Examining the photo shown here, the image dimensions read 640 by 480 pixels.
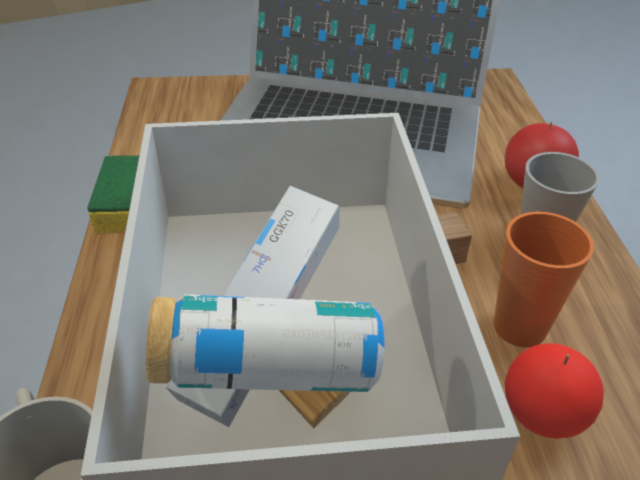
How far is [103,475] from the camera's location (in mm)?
370

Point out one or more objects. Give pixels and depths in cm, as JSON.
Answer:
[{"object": "laptop", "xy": [378, 73], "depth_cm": 91.1}, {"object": "mug", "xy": [43, 438], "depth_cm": 47.1}]

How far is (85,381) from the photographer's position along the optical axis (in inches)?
22.02

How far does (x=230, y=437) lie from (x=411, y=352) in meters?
0.178

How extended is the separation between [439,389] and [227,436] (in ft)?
0.595

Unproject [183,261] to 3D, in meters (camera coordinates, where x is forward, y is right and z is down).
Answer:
(0.669, -0.142, 0.022)

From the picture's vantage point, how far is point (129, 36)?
10.041 ft

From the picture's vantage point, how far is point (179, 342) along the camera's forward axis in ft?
1.316

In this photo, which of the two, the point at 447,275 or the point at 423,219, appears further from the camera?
the point at 423,219

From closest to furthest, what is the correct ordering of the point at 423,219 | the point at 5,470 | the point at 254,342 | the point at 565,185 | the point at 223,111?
the point at 254,342
the point at 5,470
the point at 423,219
the point at 565,185
the point at 223,111

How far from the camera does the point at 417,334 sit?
1.966 feet

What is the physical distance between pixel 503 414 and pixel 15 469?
0.346 meters

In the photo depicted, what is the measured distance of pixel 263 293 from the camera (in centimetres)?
49.5

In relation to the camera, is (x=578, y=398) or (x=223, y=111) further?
(x=223, y=111)

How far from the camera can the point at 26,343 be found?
1.675m

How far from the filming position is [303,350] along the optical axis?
1.354 ft

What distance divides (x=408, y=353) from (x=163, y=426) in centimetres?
22.2

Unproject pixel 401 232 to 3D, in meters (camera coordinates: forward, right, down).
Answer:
(0.660, 0.084, -0.008)
